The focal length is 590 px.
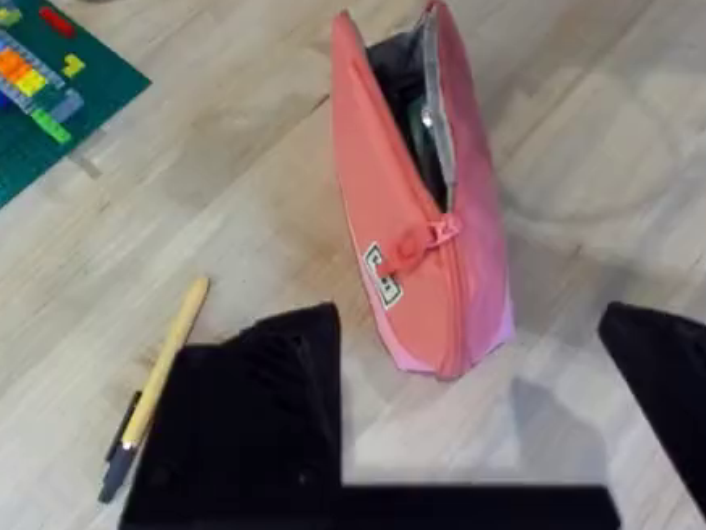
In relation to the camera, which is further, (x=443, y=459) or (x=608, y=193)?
(x=608, y=193)

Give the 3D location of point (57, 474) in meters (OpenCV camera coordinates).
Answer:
(-0.174, 0.123, 0.339)

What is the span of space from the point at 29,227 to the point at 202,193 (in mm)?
121

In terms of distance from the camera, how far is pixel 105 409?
1.161 feet

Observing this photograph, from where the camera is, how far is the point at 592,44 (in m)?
0.463

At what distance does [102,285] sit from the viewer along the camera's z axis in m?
0.386

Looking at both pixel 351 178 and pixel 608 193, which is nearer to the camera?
pixel 351 178

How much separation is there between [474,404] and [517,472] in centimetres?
4.4

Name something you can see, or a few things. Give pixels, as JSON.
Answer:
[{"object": "tan-yellow pen", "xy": [162, 382]}]

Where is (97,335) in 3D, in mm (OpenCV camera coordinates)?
(-164, 45, 372)

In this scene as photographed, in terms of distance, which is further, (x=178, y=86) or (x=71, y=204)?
(x=178, y=86)

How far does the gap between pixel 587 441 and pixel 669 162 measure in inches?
8.21

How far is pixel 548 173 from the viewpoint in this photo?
1.368 feet

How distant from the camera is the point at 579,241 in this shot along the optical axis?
397 millimetres

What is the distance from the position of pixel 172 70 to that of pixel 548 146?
0.290 meters

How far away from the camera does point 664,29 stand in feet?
1.535

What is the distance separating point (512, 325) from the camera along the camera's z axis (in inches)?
14.67

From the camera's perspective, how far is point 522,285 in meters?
0.384
